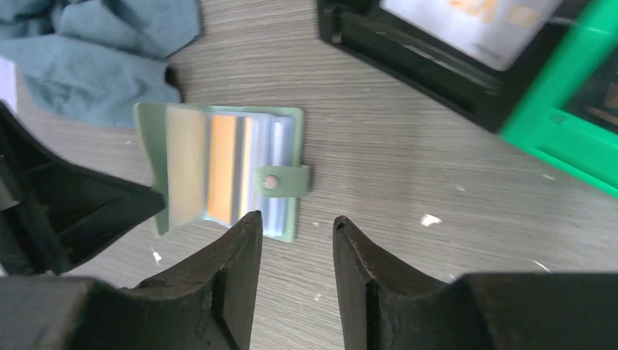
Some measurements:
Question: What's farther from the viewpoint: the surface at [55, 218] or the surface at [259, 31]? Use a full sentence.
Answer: As for the surface at [55, 218] and the surface at [259, 31], the farther away is the surface at [259, 31].

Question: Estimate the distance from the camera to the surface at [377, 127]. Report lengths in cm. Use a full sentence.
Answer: From the viewpoint of this photo, the surface at [377, 127] is 22.9cm away.

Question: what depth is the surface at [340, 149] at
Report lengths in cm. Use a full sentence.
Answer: The z-distance from the camera to the surface at [340, 149] is 24.3cm.

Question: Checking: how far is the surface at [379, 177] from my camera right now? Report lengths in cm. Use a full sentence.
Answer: The surface at [379, 177] has a depth from the camera of 23.0cm.

